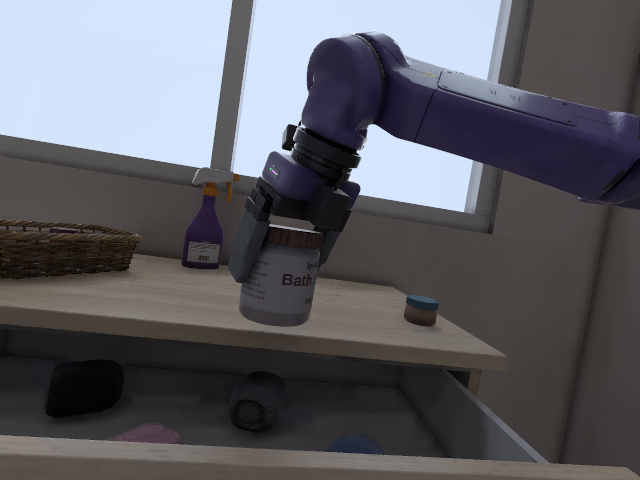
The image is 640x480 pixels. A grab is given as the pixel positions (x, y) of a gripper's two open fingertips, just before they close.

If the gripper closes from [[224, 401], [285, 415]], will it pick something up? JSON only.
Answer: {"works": true}

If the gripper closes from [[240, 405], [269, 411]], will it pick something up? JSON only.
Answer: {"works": false, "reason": "too_narrow"}

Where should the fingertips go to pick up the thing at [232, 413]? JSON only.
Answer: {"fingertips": [[227, 398], [289, 410]]}

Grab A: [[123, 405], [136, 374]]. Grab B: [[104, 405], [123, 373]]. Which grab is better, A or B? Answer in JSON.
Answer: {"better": "B", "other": "slips"}

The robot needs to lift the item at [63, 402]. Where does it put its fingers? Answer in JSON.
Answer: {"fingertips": [[39, 397], [123, 393]]}

